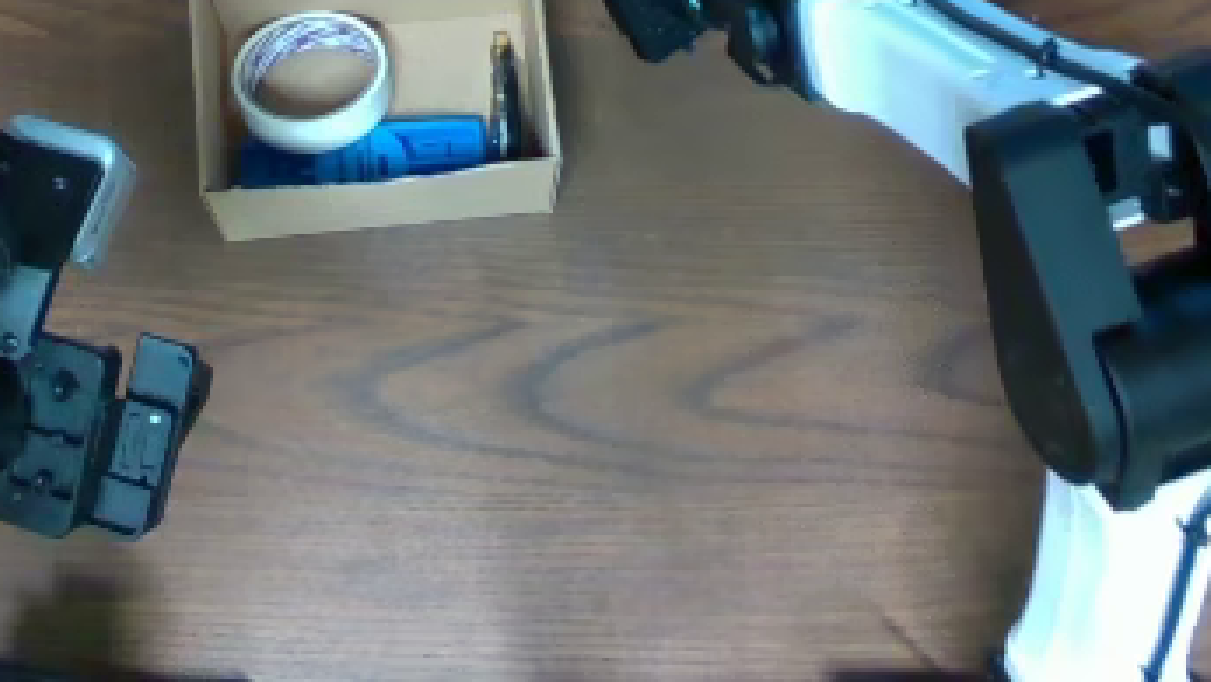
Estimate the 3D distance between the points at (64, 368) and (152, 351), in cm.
3.2
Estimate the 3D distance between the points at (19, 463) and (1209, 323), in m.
0.39
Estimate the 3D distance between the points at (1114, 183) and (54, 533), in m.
0.38
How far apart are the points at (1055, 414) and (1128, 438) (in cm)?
2.6
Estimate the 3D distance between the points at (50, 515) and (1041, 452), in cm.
33.7
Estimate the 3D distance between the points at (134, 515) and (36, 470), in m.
0.04
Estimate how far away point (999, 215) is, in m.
0.53
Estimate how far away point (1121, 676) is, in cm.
63.4
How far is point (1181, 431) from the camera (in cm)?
51.8
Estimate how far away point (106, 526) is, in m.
0.54
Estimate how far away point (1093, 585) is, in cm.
59.9
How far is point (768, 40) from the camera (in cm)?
72.4
